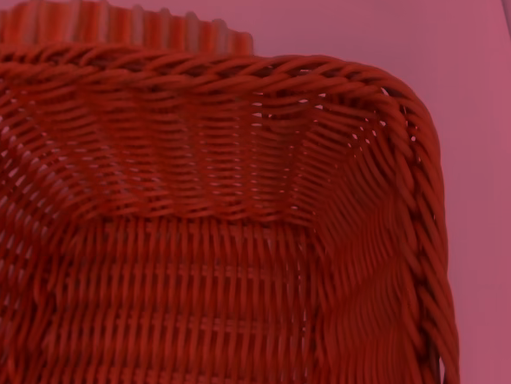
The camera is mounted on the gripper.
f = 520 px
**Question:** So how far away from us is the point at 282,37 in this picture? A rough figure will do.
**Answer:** Around 367 millimeters.

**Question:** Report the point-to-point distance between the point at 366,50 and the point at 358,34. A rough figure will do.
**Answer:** Around 13 millimeters.

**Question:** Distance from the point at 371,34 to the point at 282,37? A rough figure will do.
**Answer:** Around 73 millimeters.

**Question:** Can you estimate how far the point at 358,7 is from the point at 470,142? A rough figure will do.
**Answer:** Around 131 millimeters.

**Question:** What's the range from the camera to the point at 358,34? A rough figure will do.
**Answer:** Around 388 millimeters.

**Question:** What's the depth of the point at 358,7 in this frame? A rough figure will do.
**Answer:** Around 396 millimeters.

